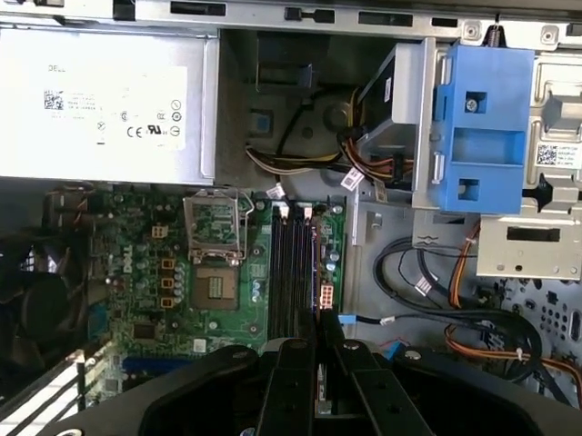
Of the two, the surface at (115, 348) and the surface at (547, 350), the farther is the surface at (115, 348).
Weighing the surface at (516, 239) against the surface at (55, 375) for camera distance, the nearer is the surface at (516, 239).
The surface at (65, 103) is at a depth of 18.6cm.
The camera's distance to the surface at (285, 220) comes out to 32.6cm.
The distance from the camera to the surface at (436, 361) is 10.4cm.
